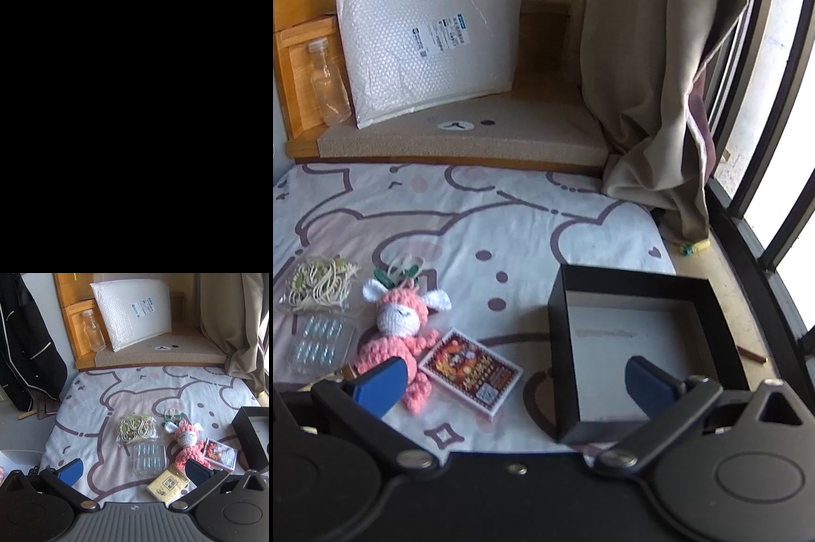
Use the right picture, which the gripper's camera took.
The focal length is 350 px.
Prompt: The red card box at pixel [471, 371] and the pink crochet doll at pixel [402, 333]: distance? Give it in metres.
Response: 0.079 m

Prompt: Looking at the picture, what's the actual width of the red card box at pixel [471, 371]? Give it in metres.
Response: 0.058 m

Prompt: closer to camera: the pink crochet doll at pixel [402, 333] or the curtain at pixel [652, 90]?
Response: the pink crochet doll

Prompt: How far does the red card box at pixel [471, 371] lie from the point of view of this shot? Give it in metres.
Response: 0.334 m

